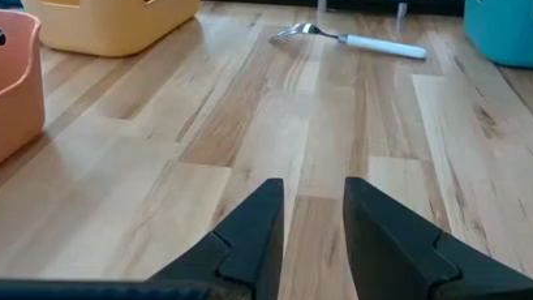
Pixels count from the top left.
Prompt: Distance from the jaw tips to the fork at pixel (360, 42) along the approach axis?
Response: Roughly 0.362 metres

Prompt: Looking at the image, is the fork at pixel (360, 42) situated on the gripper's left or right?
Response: Right

